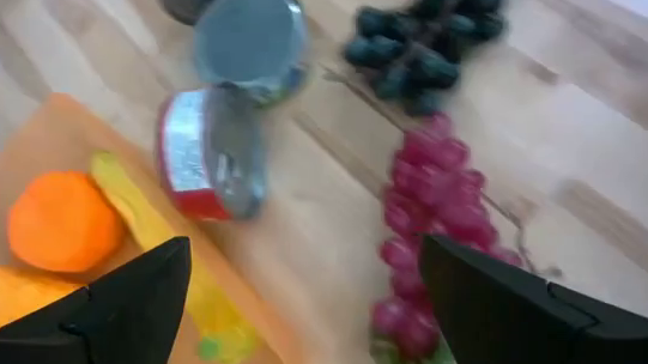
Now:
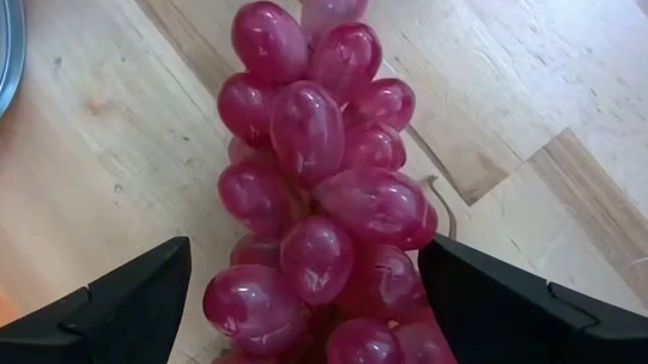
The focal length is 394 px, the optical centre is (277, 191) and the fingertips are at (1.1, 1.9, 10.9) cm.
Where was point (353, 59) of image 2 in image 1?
[452, 157]
